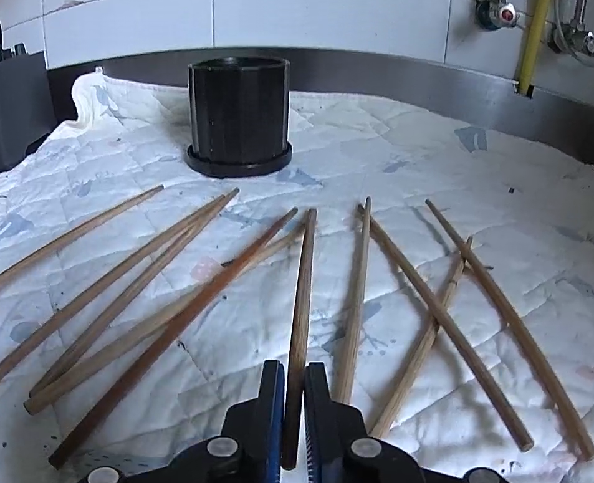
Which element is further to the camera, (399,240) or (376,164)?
(376,164)

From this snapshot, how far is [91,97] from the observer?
0.510 meters

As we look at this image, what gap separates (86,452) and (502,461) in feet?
0.616

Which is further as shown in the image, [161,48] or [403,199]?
[161,48]

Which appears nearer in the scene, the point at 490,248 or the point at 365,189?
the point at 490,248

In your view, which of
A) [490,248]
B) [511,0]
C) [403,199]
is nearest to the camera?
[490,248]

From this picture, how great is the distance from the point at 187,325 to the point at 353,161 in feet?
0.939

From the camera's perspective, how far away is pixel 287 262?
25.8 centimetres

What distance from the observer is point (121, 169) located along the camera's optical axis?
0.389m

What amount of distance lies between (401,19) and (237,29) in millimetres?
231

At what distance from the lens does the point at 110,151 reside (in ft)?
1.443

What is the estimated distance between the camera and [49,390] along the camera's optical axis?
0.503 feet

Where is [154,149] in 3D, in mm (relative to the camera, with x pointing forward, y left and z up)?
(441, 175, 116)

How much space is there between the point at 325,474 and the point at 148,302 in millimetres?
181

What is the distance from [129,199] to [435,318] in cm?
28.0

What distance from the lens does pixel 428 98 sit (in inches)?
18.97

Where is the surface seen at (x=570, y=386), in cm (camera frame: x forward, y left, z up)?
(16.6, -15.7, -7.9)

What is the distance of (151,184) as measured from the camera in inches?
14.12

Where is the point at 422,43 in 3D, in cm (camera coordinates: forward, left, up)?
(46.6, -17.6, 28.1)

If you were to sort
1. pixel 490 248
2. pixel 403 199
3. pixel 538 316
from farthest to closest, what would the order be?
1. pixel 403 199
2. pixel 490 248
3. pixel 538 316

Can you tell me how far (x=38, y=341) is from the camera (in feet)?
0.600

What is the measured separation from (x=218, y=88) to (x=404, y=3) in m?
0.308

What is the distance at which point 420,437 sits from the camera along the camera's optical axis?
0.148 meters
